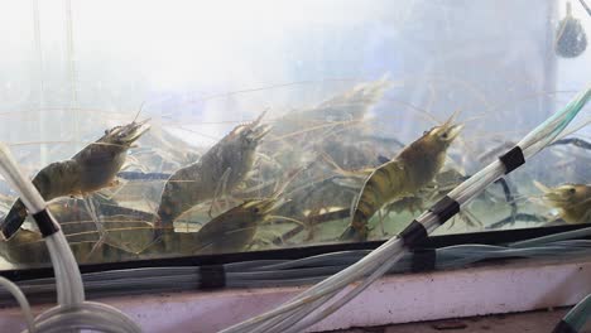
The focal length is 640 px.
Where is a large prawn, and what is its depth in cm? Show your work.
Location: (400, 175)
Opposite edges: (341, 236), (462, 125)
Apparent size = √((462 − 341)² + (236 − 125)²) = 164 px
True size ≈ 15.0 cm
Depth = focal length × true size ÷ apparent size = 640 × 15.0 ÷ 164 = 58.5 cm
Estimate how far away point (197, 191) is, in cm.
54.9
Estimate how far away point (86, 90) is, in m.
0.52
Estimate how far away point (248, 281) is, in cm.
50.4
